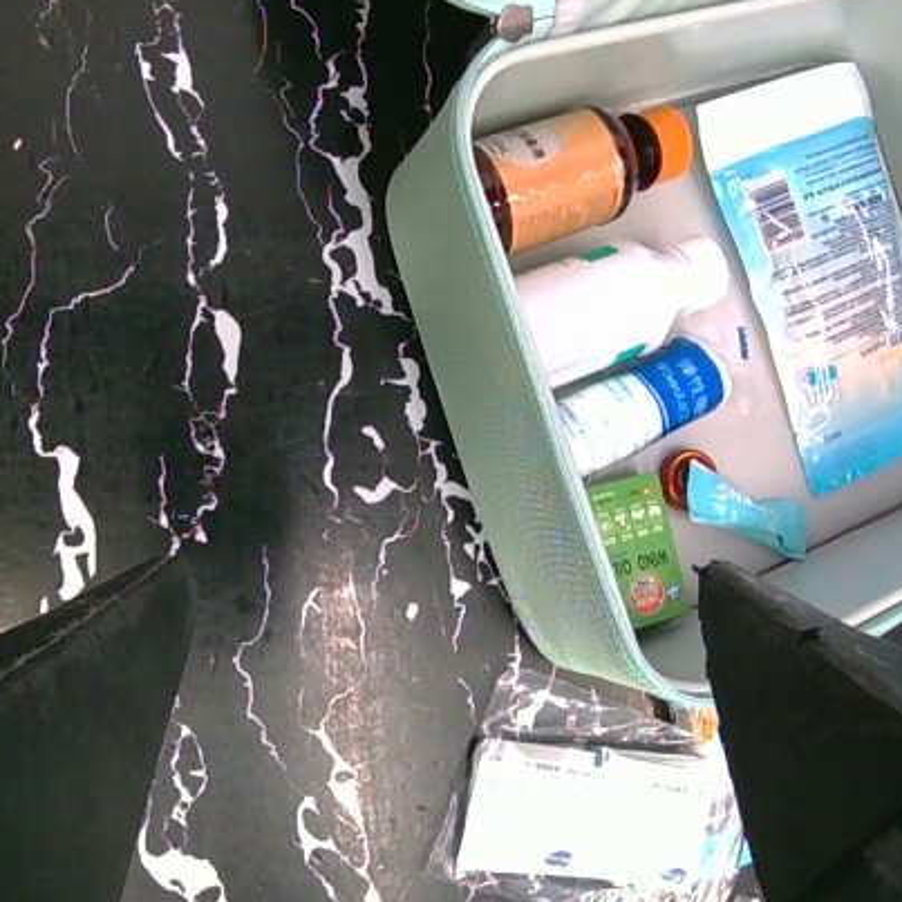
> How far must I push the gripper forward so the fingertips line up with the orange cap at [668, 121]? Give it in cm. Number only.
23.5
> Along the approach vector, what's the offset from the TCP to the white bottle at [605, 305]? Give it in cm. Number only.
16.5
> tool tip to the green box at [630, 506], distance please
Give it in cm. Number only.
20.3
> The orange cap at [668, 121] — left of the gripper or not? Yes or no?
no
> On which side, left or right, of the fingers is the white bottle at [605, 305]?
right
